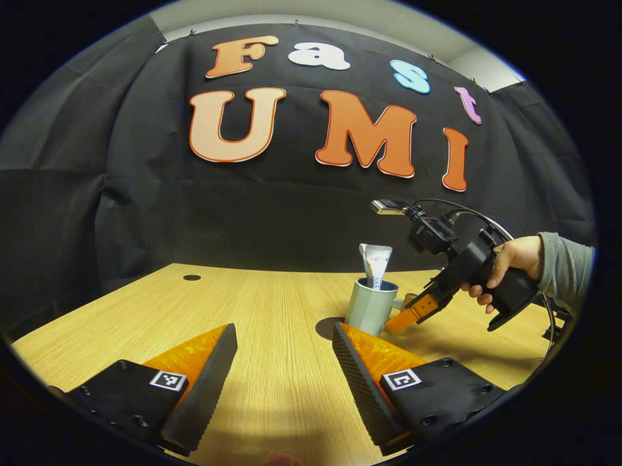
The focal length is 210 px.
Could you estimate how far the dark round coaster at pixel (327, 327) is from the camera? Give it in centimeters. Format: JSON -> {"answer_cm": 37.4}
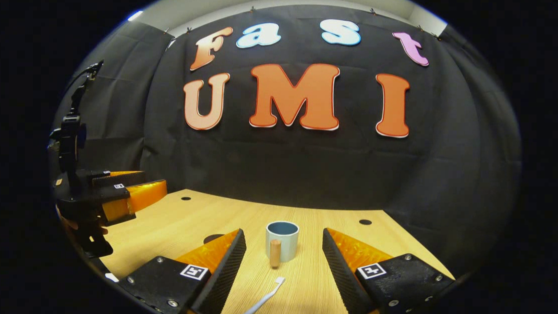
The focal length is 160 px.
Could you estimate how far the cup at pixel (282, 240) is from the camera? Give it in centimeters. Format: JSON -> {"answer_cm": 29.2}
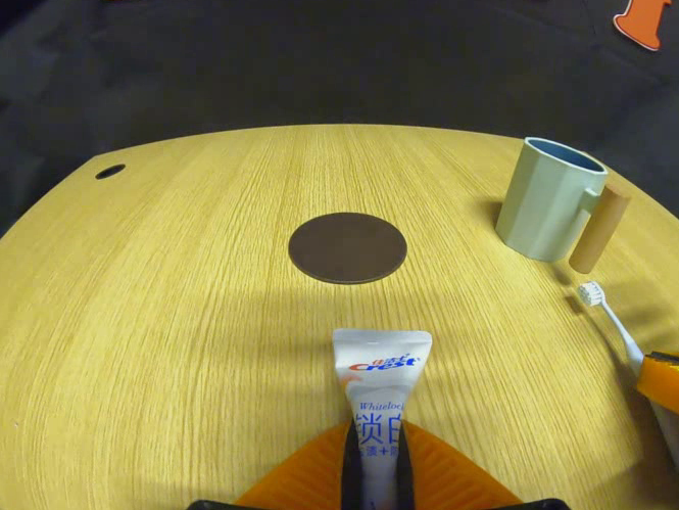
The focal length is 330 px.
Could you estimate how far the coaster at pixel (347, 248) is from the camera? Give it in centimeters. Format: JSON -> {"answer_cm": 24.5}
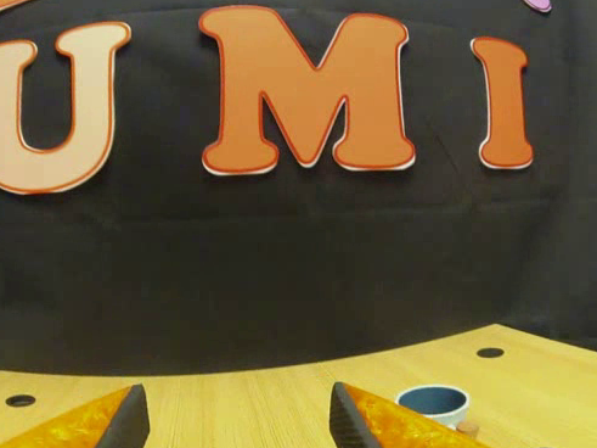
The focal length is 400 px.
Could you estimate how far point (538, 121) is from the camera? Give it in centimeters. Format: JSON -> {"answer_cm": 78.3}
